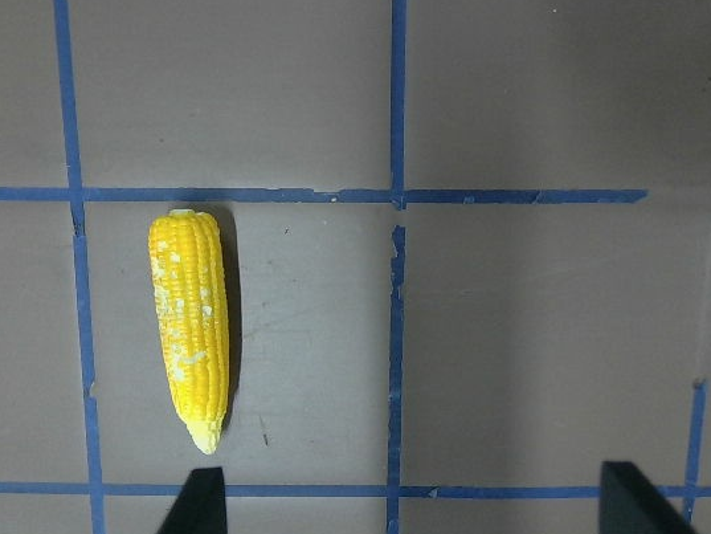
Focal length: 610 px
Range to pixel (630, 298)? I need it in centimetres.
About 47.3 cm from the camera.

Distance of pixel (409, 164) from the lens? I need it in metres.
Roughly 0.457 m.

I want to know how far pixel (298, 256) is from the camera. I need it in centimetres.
Roughly 47.1 cm.

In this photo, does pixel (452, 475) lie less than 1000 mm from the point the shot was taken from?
yes

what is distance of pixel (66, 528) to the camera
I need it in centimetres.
51.8 cm, roughly.

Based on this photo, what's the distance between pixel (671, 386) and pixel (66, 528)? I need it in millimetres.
My estimate is 509 mm.

